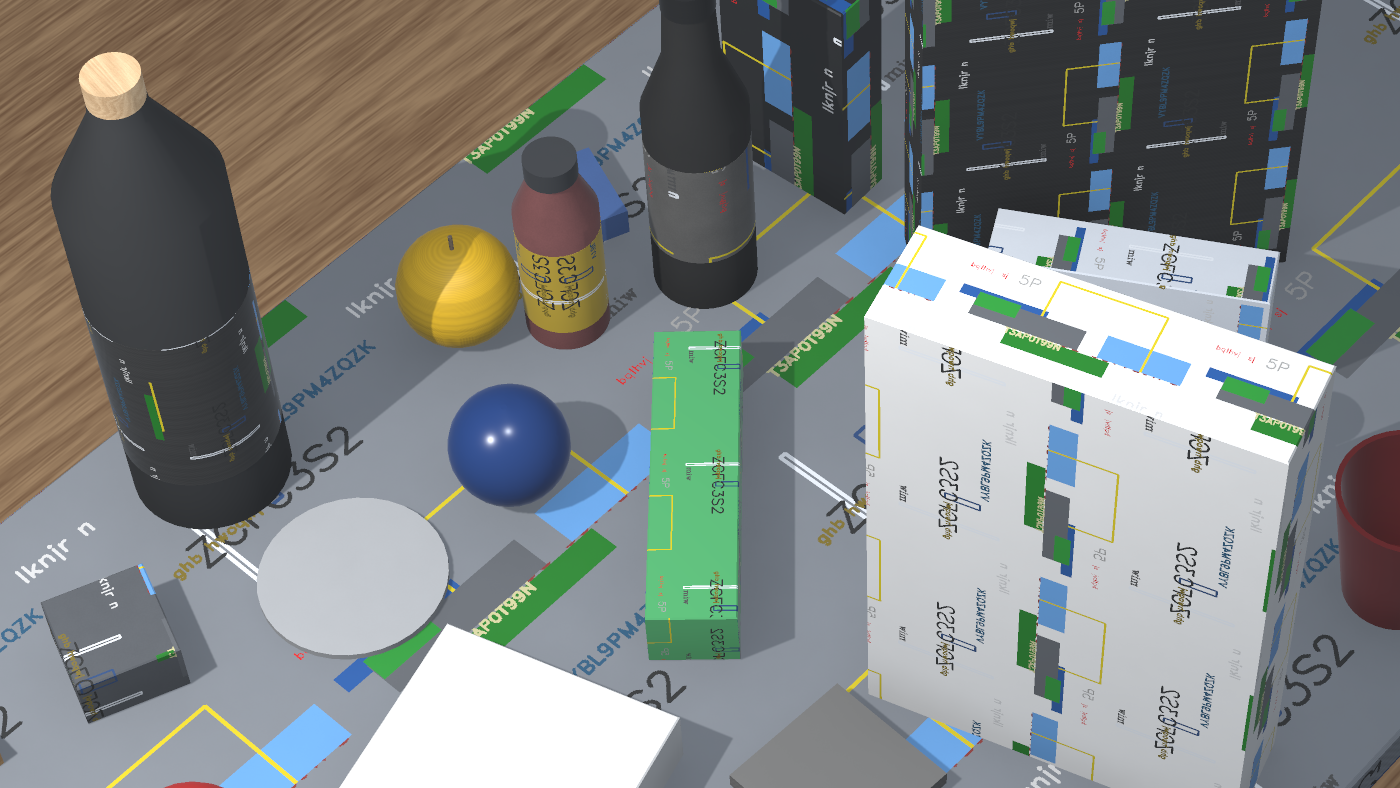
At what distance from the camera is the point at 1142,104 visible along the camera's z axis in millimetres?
1795

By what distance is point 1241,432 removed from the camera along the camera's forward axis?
145.4 centimetres

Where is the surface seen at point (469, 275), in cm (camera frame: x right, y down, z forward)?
(-12.7, -6.5, 185.7)

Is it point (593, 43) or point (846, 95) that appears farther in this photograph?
point (593, 43)

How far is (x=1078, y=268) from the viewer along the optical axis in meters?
1.806

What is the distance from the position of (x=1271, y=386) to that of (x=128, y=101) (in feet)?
1.839

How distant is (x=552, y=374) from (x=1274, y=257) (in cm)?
40.5

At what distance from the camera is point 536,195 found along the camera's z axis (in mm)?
1815

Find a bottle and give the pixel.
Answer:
(559, 248)

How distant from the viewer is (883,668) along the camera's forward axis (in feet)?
5.642

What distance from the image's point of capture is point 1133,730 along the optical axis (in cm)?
165.4

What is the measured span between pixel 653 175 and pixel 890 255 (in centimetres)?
16.7

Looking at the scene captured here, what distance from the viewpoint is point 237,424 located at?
1776 mm

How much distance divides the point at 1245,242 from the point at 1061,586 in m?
0.378

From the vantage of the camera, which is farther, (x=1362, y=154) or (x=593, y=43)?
(x=593, y=43)

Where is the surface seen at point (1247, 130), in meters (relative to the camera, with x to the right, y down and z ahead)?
(0.297, -0.143, 1.822)

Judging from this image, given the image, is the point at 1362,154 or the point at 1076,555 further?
the point at 1362,154

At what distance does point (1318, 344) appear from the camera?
187.7cm
